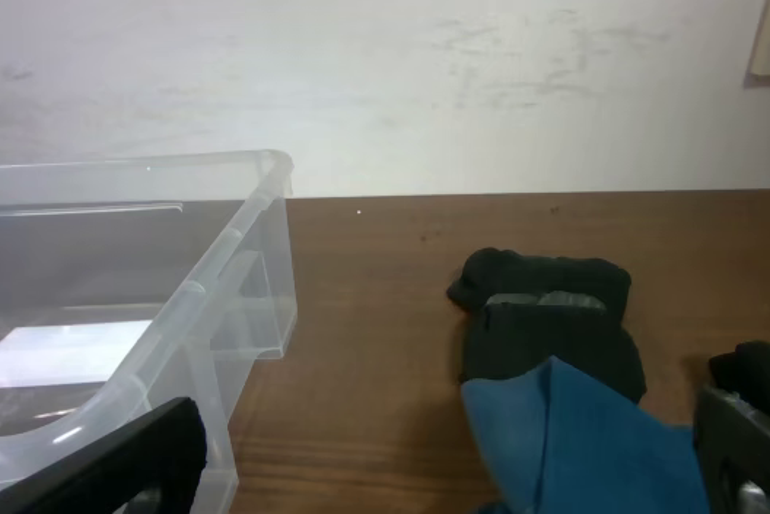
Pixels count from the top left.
Where would the container at pixel (131, 286) land, top or bottom, once the image is given a quarter-turn clockwise?
A) bottom
B) top
B
If this photo were printed as a transparency, would the blue cloth at pixel (582, 454) appear on the left or right when viewed face-down?
A) right
B) left
B
If you pull the container at pixel (131, 286) toward the centre of the photo, on which side of it are you, right or left?
A) right
B) left
A
